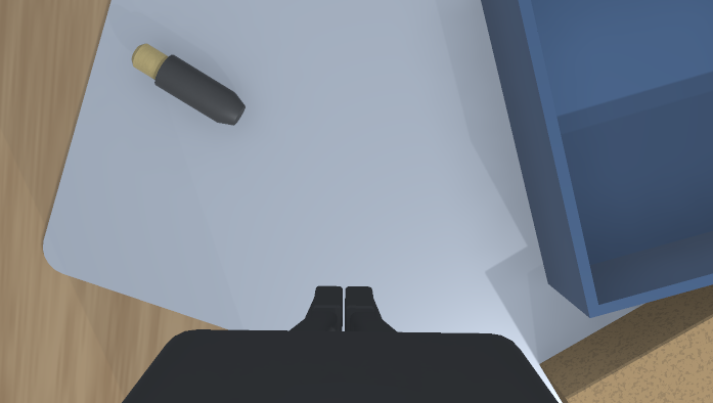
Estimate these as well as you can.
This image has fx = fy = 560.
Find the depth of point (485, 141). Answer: 10.6 inches
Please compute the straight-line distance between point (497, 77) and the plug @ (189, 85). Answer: 5.5 inches
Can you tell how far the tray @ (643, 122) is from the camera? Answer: 10.5 inches
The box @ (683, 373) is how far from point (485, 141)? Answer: 5.3 inches
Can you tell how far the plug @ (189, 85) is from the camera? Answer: 9.7 inches
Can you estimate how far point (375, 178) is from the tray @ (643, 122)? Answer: 5.0 inches
